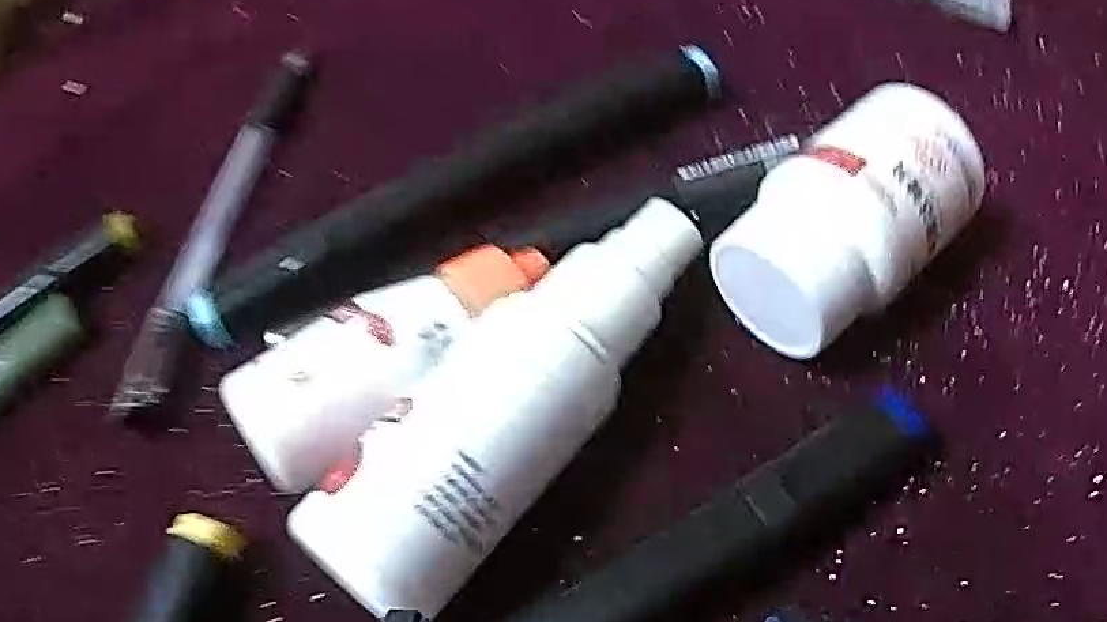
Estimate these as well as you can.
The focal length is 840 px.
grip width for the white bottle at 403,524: 2.8 centimeters
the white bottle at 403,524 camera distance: 12.7 centimeters
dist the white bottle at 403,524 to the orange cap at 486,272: 5.9 centimeters
